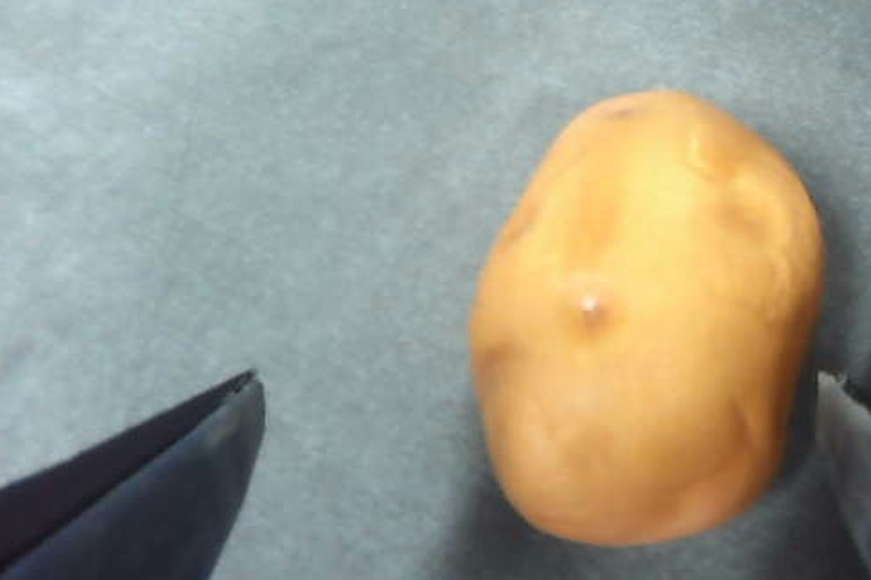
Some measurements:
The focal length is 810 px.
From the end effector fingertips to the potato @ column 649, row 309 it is 0.022 m.
